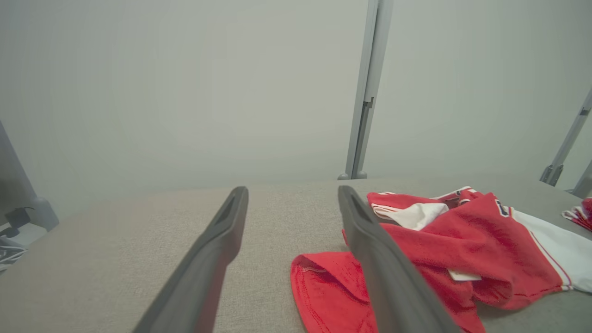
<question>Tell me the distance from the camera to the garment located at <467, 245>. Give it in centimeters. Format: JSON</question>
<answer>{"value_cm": 21.8}</answer>
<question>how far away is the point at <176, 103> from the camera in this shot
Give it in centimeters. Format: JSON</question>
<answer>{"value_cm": 61.9}</answer>
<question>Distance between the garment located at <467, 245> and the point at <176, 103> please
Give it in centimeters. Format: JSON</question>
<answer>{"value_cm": 69.4}</answer>
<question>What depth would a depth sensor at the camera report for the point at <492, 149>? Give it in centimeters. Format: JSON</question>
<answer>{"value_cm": 90.3}</answer>
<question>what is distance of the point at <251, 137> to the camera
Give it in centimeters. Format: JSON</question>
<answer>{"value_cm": 70.4}</answer>
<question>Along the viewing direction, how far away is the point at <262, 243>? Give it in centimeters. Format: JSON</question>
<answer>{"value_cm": 30.9}</answer>
